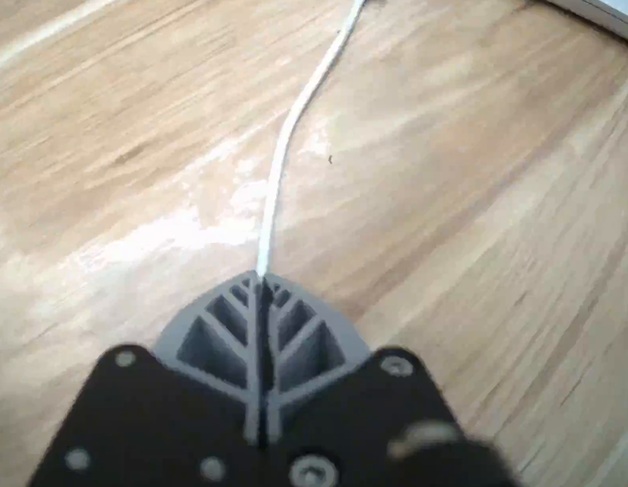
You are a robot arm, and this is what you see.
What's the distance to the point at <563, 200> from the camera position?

14.7 cm or so.

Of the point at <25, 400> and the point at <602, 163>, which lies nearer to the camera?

The point at <25, 400> sits closer.

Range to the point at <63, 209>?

About 11.9 cm.

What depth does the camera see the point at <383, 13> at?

Around 15.1 cm.

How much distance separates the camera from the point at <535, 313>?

I'd estimate 13.7 cm.

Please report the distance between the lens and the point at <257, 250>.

It's 12.7 cm away.

